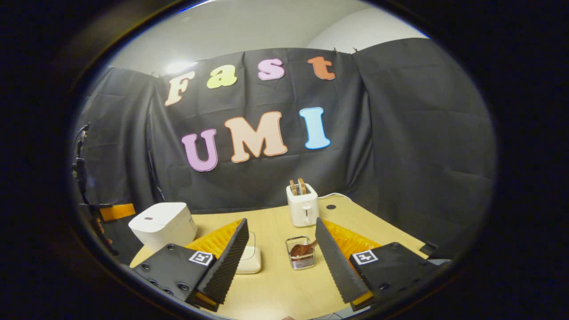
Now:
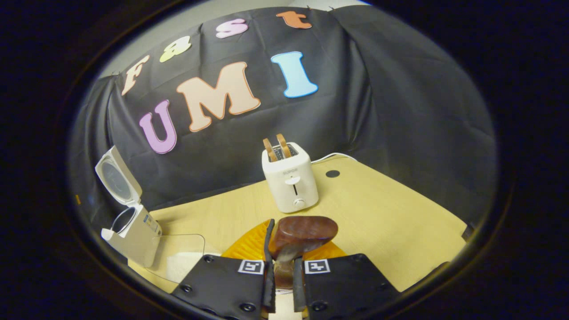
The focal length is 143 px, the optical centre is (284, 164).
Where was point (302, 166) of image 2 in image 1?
[313, 199]
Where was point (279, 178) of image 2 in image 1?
[299, 205]
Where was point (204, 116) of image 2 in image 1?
[244, 152]
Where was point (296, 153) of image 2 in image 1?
[309, 191]
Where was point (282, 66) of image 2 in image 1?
[307, 120]
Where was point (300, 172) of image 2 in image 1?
[311, 203]
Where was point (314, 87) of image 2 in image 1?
[328, 142]
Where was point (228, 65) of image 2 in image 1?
[267, 113]
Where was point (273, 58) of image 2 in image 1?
[301, 112]
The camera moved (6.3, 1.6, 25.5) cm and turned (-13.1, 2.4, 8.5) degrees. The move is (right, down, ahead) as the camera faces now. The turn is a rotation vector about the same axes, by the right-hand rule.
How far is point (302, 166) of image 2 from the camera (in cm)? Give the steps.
Match in image 1: (313, 199)
Lens distortion: too large to triangulate
Depth ≈ 32.6 cm
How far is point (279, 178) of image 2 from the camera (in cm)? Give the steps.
Match in image 1: (299, 205)
Lens distortion: too large to triangulate
Depth ≈ 32.7 cm
